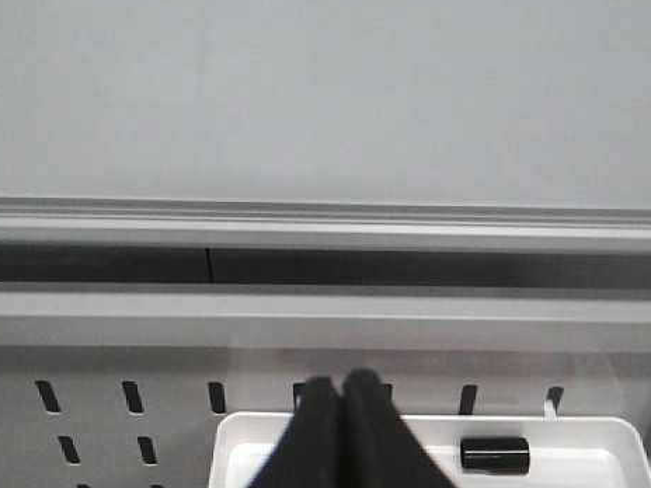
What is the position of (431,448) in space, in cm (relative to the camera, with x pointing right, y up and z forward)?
(5.3, -10.2, 34.4)

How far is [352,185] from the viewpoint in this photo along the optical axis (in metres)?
0.247

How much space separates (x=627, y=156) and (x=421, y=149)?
72 mm

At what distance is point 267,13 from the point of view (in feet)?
0.687

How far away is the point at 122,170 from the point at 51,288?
0.079 metres

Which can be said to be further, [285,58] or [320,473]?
[285,58]

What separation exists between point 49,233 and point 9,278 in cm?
4.9

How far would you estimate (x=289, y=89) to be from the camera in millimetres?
224

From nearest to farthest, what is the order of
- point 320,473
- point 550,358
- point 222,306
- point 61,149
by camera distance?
point 320,473, point 61,149, point 222,306, point 550,358

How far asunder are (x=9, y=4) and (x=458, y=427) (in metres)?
0.260

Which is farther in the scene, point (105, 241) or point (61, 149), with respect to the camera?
point (105, 241)

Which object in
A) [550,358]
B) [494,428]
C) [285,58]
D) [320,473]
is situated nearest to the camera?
[320,473]

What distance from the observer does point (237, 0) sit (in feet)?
0.679

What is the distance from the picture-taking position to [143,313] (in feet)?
0.939

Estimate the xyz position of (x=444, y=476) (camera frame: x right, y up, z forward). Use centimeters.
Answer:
(1.4, -2.8, 8.2)

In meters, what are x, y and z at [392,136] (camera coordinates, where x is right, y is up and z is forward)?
(0.023, 0.037, 0.234)

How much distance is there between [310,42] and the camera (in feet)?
0.704

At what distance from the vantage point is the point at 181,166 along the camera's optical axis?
0.800 ft

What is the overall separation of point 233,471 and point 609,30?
247 mm

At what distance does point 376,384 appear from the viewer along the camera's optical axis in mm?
107

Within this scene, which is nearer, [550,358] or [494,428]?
[550,358]

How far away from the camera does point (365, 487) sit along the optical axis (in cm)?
8.0

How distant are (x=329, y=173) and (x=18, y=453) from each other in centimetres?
24.1
